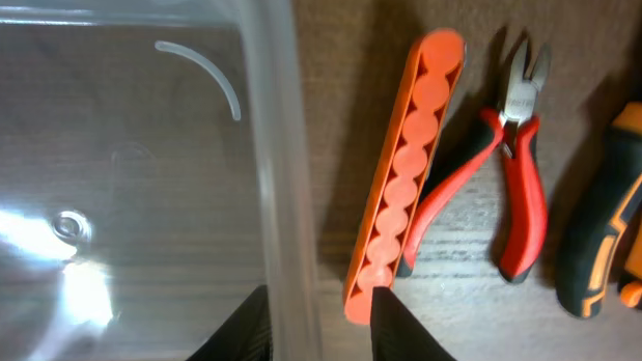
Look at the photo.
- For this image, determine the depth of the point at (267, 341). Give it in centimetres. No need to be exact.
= 8
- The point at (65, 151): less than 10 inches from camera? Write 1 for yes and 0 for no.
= 1
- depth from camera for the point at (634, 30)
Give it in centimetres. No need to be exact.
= 13
